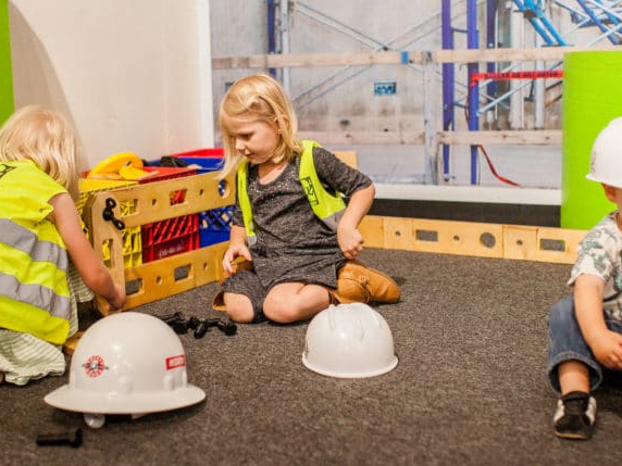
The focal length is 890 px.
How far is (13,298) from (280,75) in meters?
3.61

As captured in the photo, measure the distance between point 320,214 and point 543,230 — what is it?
115cm

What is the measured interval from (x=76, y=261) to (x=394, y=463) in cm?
116

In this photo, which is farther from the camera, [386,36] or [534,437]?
[386,36]

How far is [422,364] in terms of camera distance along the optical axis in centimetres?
239

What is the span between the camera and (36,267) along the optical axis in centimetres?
239

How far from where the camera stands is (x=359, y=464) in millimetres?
1775

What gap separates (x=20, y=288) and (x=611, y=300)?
1494 millimetres

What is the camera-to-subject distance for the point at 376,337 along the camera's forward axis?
7.57 feet

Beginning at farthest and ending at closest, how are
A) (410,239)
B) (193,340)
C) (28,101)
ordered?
(410,239)
(28,101)
(193,340)

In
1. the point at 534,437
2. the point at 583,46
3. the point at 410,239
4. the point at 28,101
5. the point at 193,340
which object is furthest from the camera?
the point at 583,46

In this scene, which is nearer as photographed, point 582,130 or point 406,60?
point 582,130

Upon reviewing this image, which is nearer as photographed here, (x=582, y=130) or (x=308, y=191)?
(x=308, y=191)

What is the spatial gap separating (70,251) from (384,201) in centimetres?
298

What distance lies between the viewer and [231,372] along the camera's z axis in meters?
2.35

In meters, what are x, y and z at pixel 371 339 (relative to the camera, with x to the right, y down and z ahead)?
(0.16, 0.27, 2.29)

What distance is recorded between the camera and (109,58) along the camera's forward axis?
373 centimetres

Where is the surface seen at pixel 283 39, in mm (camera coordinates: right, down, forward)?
(-176, -1232, 5640)

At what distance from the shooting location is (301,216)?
9.75 feet

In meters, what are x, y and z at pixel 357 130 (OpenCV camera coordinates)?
(0.29, -0.65, 5.61)

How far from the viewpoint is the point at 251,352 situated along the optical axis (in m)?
2.53

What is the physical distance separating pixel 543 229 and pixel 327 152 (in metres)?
1.15

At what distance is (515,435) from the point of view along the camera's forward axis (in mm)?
1903
